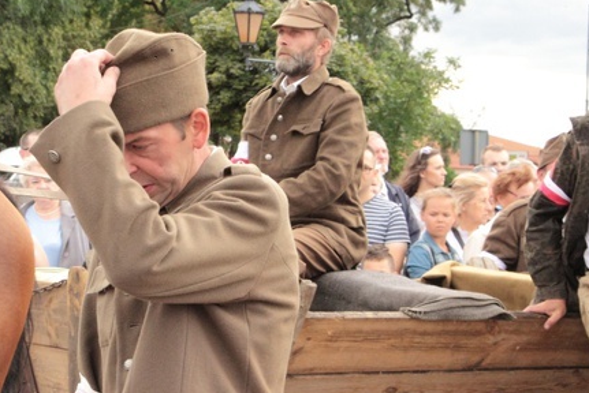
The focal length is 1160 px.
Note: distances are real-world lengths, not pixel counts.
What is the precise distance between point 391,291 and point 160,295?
226cm

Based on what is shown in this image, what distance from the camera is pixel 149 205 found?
1854mm

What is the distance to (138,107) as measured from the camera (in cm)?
200

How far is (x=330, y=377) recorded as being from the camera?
3764mm

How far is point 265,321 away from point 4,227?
2486 millimetres

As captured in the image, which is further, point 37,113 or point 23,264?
point 37,113

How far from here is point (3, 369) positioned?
4.24m

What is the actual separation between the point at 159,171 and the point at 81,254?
4.59 m

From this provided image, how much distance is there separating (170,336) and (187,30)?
29.9m

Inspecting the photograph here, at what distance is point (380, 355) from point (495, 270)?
4.19ft

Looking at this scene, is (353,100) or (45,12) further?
(45,12)

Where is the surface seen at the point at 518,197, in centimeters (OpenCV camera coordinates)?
(135, 0, 710)

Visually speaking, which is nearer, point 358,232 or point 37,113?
point 358,232

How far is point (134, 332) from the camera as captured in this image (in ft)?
6.78

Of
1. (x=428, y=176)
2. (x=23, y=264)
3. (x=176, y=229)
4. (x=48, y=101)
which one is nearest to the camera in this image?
(x=176, y=229)

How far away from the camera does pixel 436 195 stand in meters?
6.94

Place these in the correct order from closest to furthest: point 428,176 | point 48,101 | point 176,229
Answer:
point 176,229 < point 428,176 < point 48,101

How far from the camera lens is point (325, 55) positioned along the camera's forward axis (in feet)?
15.6

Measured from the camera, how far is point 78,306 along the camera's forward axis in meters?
3.82

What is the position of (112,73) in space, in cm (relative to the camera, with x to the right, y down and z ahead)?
(-31, -21, 198)

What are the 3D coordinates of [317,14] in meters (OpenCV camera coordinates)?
(0.10, -0.75, 4.74)

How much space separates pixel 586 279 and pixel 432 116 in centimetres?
2974

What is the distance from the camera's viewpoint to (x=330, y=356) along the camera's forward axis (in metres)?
3.73
